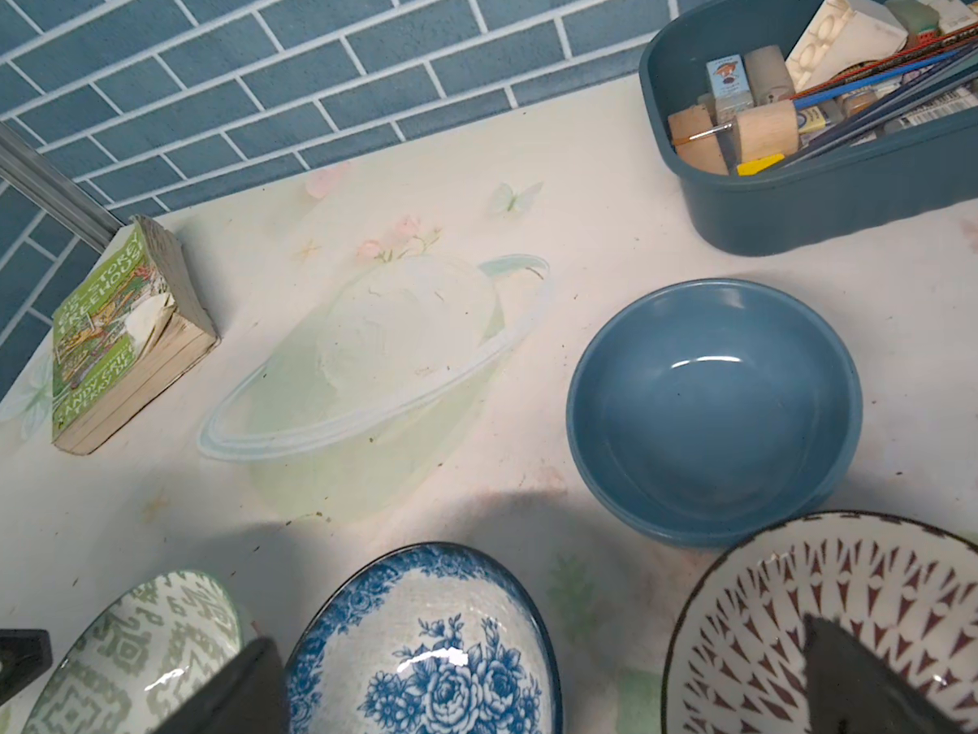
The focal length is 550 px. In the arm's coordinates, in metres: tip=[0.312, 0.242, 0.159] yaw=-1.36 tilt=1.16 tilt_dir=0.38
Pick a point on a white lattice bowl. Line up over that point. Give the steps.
White lattice bowl: at (933, 602)
Going straight down, the gripper lands at: (675, 731)
Gap right in the image ≈ 0.091 m
Gap up in the image ≈ 0.027 m
Image right, in the arm's axes = (cos(yaw), sin(yaw)) = (cos(-1.36), sin(-1.36)) = (0.209, -0.978)
Image up, in the arm's axes = (-sin(yaw), cos(yaw)) = (0.978, 0.209)
Move = gap right × image right + gap up × image up = 0.091 × (0.209, -0.978) + 0.027 × (0.978, 0.209) = (0.045, -0.083) m
Target = tip + move = (0.312, 0.242) + (0.045, -0.083) = (0.357, 0.159) m
Distance to move = √(0.045² + (-0.083)²) = 0.094 m
Lined up already (within 0.02 m)? 0.094 ≥ 0.02, so no
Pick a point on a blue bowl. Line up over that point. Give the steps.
Blue bowl: at (716, 382)
Going straight down, the gripper lands at: (675, 731)
Gap right in the image ≈ 0.043 m
Gap up in the image ≈ 0.132 m
Image right, in the arm's axes = (cos(yaw), sin(yaw)) = (cos(-1.36), sin(-1.36)) = (0.209, -0.978)
Image up, in the arm's axes = (-sin(yaw), cos(yaw)) = (0.978, 0.209)
Move = gap right × image right + gap up × image up = 0.043 × (0.209, -0.978) + 0.132 × (0.978, 0.209) = (0.138, -0.014) m
Target = tip + move = (0.312, 0.242) + (0.138, -0.014) = (0.450, 0.228) m
Distance to move = √(0.138² + (-0.014)²) = 0.139 m
Lined up already (within 0.02 m)? 0.139 ≥ 0.02, so no
